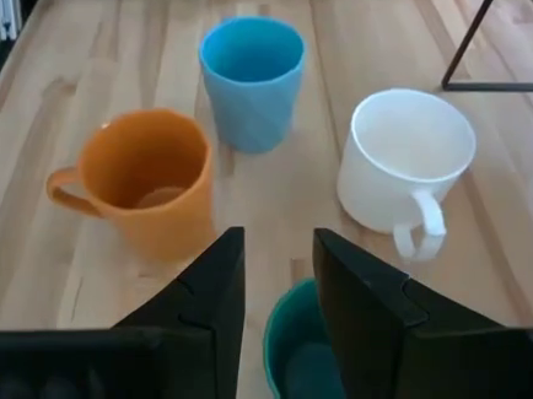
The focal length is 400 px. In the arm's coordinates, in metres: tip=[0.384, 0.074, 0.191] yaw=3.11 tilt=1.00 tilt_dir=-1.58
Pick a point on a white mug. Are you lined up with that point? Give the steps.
White mug: pixel (409, 149)
Spot straight below the gripper: (280, 353)
Error right in the picture ≈ 0.112 m
Error up in the picture ≈ 0.159 m
Picture right, in the arm's axes = (cos(yaw), sin(yaw)) = (cos(3.11), sin(3.11)) = (-1.000, 0.032)
Picture up, in the arm's axes = (-sin(yaw), cos(yaw)) = (-0.032, -1.000)
Move = error right · picture right + error up · picture up = 0.112 · (-1.000, 0.032) + 0.159 · (-0.032, -1.000) = (-0.117, -0.155) m
Target = tip + move = (0.384, 0.074) + (-0.117, -0.155) = (0.267, -0.081) m
Distance to move = √((-0.117)² + (-0.155)²) = 0.194 m
Lined up (within 0.02 m)? 0.194 ≥ 0.02, so no
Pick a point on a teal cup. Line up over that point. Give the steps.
Teal cup: pixel (300, 364)
Spot straight below the gripper: (280, 353)
Error right in the picture ≈ 0.016 m
Error up in the picture ≈ 0.010 m, ignoring height (the point only appears below the landing spot because of the viewpoint)
Picture right, in the arm's axes = (cos(yaw), sin(yaw)) = (cos(3.11), sin(3.11)) = (-1.000, 0.032)
Picture up, in the arm's axes = (-sin(yaw), cos(yaw)) = (-0.032, -1.000)
Move = error right · picture right + error up · picture up = 0.016 · (-1.000, 0.032) + 0.010 · (-0.032, -1.000) = (-0.016, -0.009) m
Target = tip + move = (0.384, 0.074) + (-0.016, -0.009) = (0.368, 0.065) m
Distance to move = √((-0.016)² + (-0.009)²) = 0.018 m
Lined up already (within 0.02 m)? 0.018 < 0.02, so yes
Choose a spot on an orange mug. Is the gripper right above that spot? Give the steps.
Orange mug: pixel (143, 171)
Spot straight below the gripper: (280, 353)
Error right in the picture ≈ -0.100 m
Error up in the picture ≈ 0.139 m
Picture right, in the arm's axes = (cos(yaw), sin(yaw)) = (cos(3.11), sin(3.11)) = (-1.000, 0.032)
Picture up, in the arm's axes = (-sin(yaw), cos(yaw)) = (-0.032, -1.000)
Move = error right · picture right + error up · picture up = -0.100 · (-1.000, 0.032) + 0.139 · (-0.032, -1.000) = (0.096, -0.142) m
Target = tip + move = (0.384, 0.074) + (0.096, -0.142) = (0.480, -0.068) m
Distance to move = √(0.096² + (-0.142)²) = 0.171 m
Lined up (within 0.02 m)? 0.171 ≥ 0.02, so no
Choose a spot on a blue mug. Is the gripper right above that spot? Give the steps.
Blue mug: pixel (251, 53)
Spot straight below the gripper: (280, 353)
Error right in the picture ≈ -0.015 m
Error up in the picture ≈ 0.258 m
Picture right, in the arm's axes = (cos(yaw), sin(yaw)) = (cos(3.11), sin(3.11)) = (-1.000, 0.032)
Picture up, in the arm's axes = (-sin(yaw), cos(yaw)) = (-0.032, -1.000)
Move = error right · picture right + error up · picture up = -0.015 · (-1.000, 0.032) + 0.258 · (-0.032, -1.000) = (0.007, -0.258) m
Target = tip + move = (0.384, 0.074) + (0.007, -0.258) = (0.391, -0.184) m
Distance to move = √(0.007² + (-0.258)²) = 0.258 m
Lined up (within 0.02 m)? 0.258 ≥ 0.02, so no
